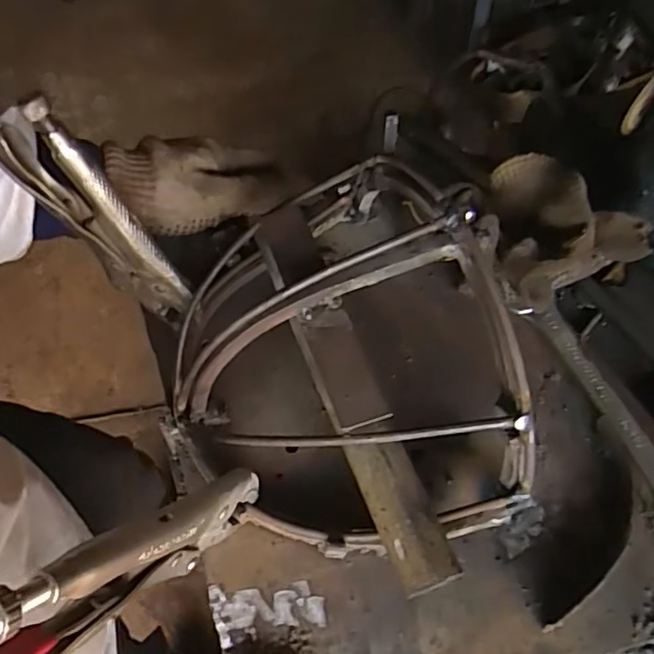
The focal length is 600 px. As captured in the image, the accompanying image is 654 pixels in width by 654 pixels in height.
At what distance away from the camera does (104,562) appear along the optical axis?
0.215 m

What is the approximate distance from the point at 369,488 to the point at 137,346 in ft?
3.963

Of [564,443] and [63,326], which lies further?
[63,326]

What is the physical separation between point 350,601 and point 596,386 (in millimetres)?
213

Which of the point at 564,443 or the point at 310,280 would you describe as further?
the point at 564,443

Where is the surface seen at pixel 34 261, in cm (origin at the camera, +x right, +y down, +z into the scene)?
(-70.6, -15.7, 144.9)

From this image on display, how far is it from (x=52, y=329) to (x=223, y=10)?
1.263 m

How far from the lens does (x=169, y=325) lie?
41.2cm

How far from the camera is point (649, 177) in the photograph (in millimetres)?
421

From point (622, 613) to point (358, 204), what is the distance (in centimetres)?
30.9

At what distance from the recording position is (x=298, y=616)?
1.090 ft

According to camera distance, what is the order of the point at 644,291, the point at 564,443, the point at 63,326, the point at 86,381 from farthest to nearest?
the point at 63,326, the point at 86,381, the point at 644,291, the point at 564,443

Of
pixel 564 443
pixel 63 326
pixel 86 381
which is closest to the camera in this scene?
pixel 564 443

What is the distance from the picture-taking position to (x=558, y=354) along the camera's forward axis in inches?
16.27

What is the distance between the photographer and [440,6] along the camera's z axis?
1766mm

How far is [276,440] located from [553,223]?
0.246m

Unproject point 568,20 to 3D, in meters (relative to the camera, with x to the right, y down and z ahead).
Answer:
(0.578, -0.733, 1.435)

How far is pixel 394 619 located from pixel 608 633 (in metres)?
0.115

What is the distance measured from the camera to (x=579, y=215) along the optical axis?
0.401 meters

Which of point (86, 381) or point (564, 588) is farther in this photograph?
point (86, 381)

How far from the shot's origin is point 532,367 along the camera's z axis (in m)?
0.412

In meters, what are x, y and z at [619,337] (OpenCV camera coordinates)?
(0.217, 0.008, 0.446)

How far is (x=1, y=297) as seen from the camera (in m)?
1.466
